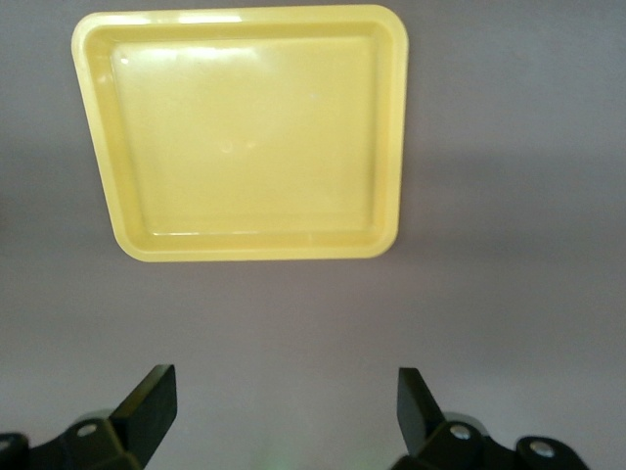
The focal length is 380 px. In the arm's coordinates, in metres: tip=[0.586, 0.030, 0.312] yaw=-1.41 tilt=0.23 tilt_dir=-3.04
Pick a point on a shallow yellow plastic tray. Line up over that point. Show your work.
Shallow yellow plastic tray: at (246, 126)
Where the gripper would land: (307, 199)
Error right in the picture ≈ -0.066 m
Error up in the picture ≈ 0.085 m
Picture right, in the arm's axes = (cos(yaw), sin(yaw)) = (cos(-1.41), sin(-1.41)) = (0.160, -0.987)
Picture up, in the arm's axes = (-sin(yaw), cos(yaw)) = (0.987, 0.160)
Move = error right * picture right + error up * picture up = -0.066 * (0.160, -0.987) + 0.085 * (0.987, 0.160) = (0.073, 0.079) m
Goal = tip + move = (0.586, 0.030) + (0.073, 0.079) = (0.659, 0.109) m
Length of the move = sqrt(0.073^2 + 0.079^2) = 0.108 m
Lined up to begin with (within 0.02 m)? 0.108 >= 0.02, so no
